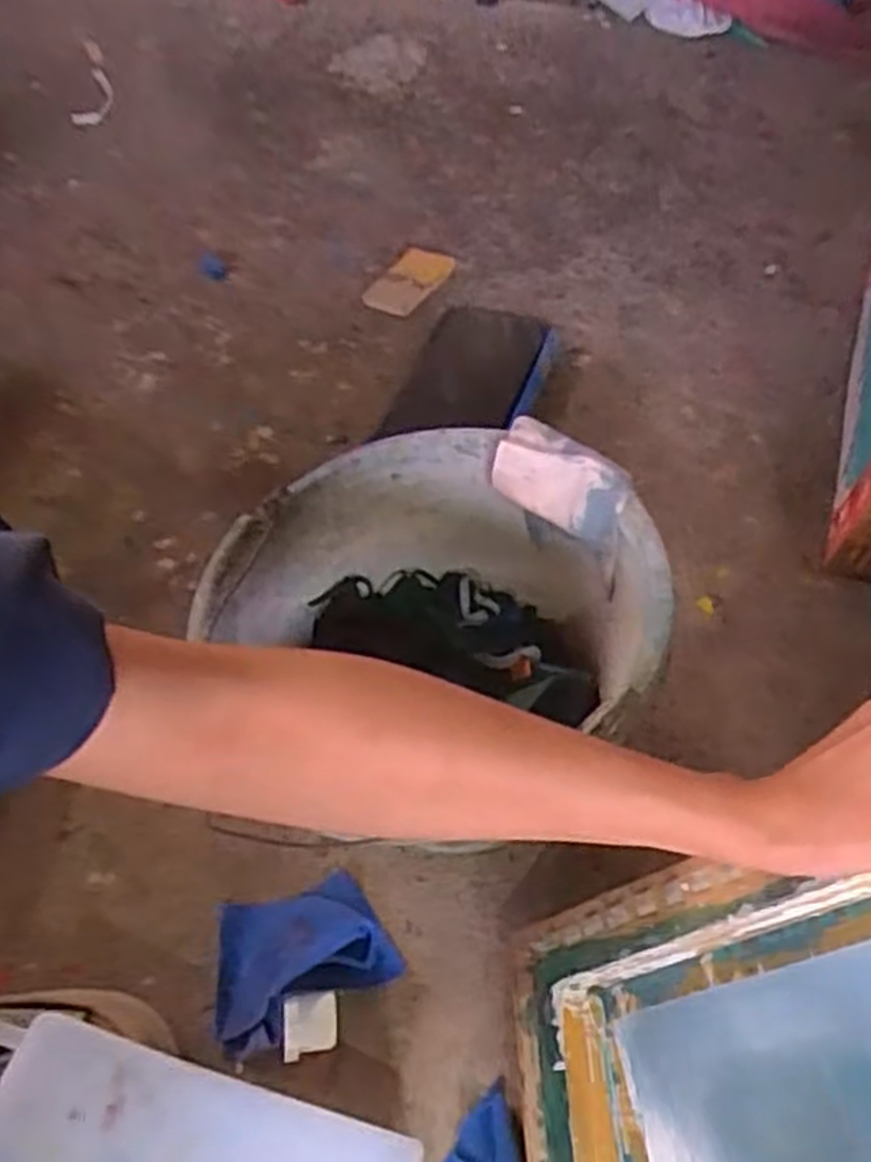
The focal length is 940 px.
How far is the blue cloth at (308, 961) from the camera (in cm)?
53.2
